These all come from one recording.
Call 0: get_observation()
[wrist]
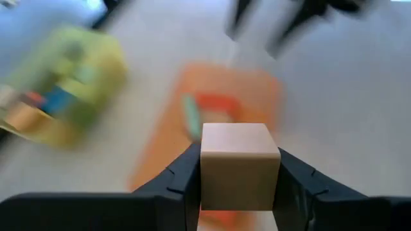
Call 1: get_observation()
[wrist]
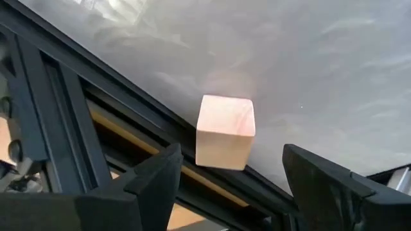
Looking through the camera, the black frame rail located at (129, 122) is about 5.1in away.
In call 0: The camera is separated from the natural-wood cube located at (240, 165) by 3.1in.
